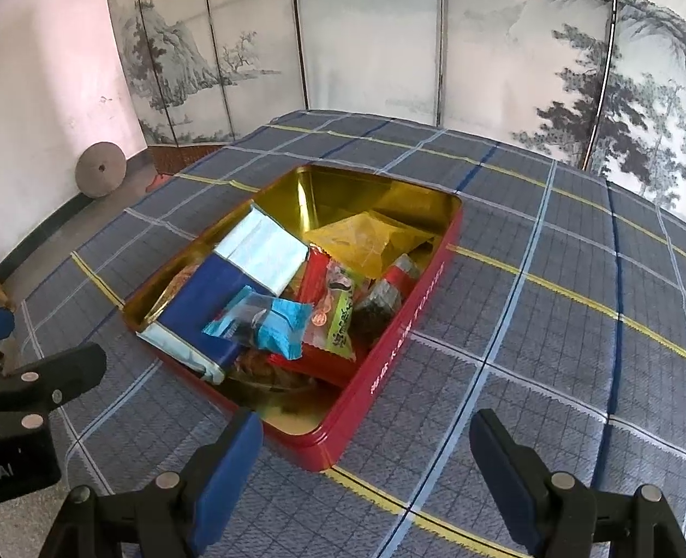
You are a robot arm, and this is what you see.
> is point [498, 429] further away than 200 mm from cam
(Y/N)
N
> closer one? point [142, 145] / point [250, 545]
Pretty sure it's point [250, 545].
> Tell me: point [609, 410] or point [600, 237], which is nearer the camera?
The nearer one is point [609, 410].
> Which is the more faraway one, point [356, 326] or point [284, 473]?
Point [356, 326] is further.
> Next, the distance between point [498, 429] and point [356, 326]. Roughly is fine.
122 mm
